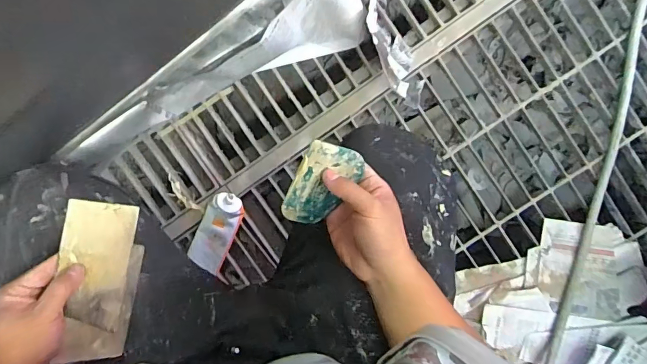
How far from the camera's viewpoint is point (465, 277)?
0.841 m

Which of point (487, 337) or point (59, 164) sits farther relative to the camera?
point (487, 337)

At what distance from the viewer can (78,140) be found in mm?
590

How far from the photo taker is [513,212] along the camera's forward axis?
2.736ft

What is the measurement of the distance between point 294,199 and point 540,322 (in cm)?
61.0

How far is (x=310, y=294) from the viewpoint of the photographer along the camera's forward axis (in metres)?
0.505

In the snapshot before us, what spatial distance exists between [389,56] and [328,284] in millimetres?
426

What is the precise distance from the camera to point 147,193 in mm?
883

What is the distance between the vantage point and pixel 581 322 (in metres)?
0.771

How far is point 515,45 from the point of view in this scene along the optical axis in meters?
0.992

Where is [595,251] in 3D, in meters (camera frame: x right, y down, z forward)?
(0.517, 0.132, 0.792)

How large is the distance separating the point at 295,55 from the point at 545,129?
66.4cm

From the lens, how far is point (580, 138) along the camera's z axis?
968 millimetres

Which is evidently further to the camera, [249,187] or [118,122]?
[249,187]

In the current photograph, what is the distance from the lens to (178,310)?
518mm

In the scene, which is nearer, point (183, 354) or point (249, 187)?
point (183, 354)

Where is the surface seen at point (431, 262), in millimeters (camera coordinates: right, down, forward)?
(119, 88, 459)

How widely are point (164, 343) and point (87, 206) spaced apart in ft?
0.607

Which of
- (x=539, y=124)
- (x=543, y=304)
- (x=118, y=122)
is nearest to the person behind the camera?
(x=118, y=122)

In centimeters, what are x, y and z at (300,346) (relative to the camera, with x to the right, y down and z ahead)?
(-2.7, 19.3, 48.9)

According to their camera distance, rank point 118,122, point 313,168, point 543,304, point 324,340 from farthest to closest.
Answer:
point 543,304
point 118,122
point 324,340
point 313,168

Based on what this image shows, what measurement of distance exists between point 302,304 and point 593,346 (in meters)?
0.594

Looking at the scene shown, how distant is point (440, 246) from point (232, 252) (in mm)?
534
